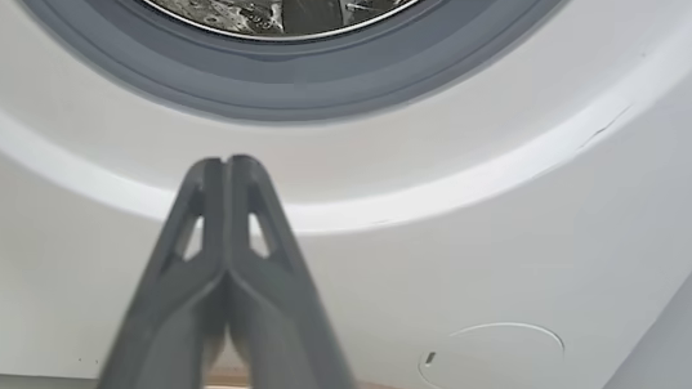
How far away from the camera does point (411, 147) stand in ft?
1.37

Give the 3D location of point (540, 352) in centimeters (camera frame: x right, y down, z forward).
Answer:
(15.4, 12.7, 55.9)

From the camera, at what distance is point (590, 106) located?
15.76 inches

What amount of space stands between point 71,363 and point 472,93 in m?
0.40

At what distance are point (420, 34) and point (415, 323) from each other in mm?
236

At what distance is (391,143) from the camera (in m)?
0.41

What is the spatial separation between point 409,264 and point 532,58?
0.545 ft

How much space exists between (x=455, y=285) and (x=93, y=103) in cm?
28.5

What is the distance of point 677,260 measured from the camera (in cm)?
48.8

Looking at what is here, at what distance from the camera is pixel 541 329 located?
53.4cm

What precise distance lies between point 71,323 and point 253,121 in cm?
24.2

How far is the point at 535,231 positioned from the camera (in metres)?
0.45

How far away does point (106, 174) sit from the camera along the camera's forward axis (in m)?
0.41

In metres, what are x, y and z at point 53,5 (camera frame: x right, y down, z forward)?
(-0.162, -0.104, 0.325)

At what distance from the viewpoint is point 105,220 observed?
1.350 ft

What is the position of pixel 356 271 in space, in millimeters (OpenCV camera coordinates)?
(6, 54, 467)

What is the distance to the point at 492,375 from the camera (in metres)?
0.58

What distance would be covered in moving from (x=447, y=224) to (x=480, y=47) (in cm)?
12.6
